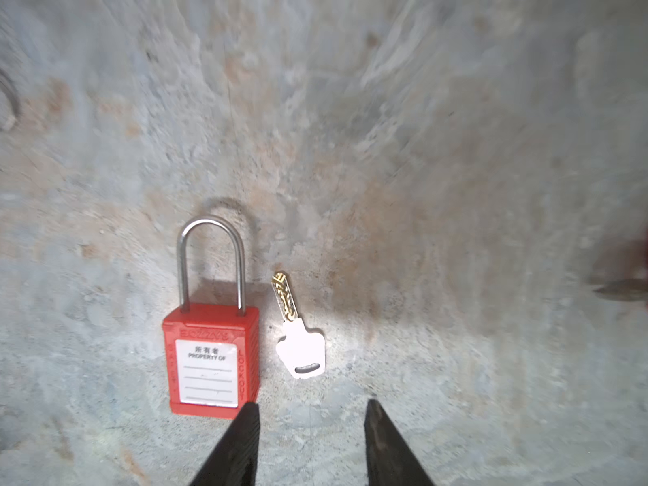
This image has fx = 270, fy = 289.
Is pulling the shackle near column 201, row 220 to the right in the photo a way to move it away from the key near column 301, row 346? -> no
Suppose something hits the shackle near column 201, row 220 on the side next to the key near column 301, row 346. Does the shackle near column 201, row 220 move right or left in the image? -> left
